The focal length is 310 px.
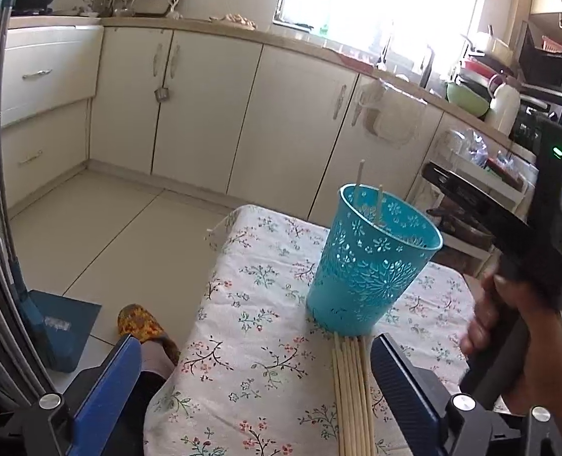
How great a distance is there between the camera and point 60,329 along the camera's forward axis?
63.3 cm

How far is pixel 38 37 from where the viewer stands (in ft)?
2.10

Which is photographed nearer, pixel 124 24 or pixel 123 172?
pixel 124 24

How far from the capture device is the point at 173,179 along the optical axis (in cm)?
134.6

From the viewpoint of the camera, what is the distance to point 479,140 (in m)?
0.93

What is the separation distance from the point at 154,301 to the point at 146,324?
0.644 feet

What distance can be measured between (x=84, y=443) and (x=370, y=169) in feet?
4.16

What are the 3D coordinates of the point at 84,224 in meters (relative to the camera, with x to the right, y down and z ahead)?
(-0.744, -0.024, 1.022)

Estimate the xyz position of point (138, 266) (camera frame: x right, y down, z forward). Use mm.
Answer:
(-466, 123, 942)

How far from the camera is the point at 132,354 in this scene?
0.10 meters

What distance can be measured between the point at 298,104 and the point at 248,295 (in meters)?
0.94

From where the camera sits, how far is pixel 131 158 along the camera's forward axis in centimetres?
130.1

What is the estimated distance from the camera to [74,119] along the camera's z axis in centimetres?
108.4

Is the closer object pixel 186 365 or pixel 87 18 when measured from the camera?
pixel 186 365

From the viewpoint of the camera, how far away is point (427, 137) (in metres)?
1.12

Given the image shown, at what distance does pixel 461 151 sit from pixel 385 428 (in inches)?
37.11

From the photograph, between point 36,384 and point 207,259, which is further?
point 207,259

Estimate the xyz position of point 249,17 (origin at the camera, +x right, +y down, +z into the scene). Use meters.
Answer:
(-0.143, -1.137, 1.395)

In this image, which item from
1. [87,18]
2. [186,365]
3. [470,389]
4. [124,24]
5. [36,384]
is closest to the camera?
[470,389]

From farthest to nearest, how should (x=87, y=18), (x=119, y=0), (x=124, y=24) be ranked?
(x=119, y=0) > (x=124, y=24) > (x=87, y=18)

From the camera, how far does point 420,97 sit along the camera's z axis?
1.05 metres

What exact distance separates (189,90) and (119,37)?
1.377 ft

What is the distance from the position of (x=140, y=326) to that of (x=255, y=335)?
45.1 centimetres
